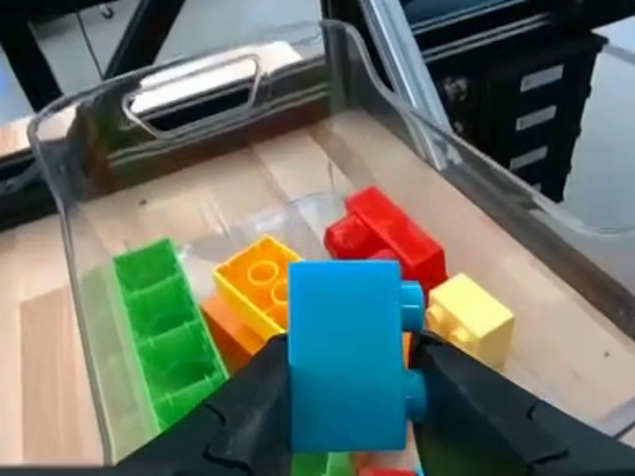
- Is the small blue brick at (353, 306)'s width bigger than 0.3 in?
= Yes.
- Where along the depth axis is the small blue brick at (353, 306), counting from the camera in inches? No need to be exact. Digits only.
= 4
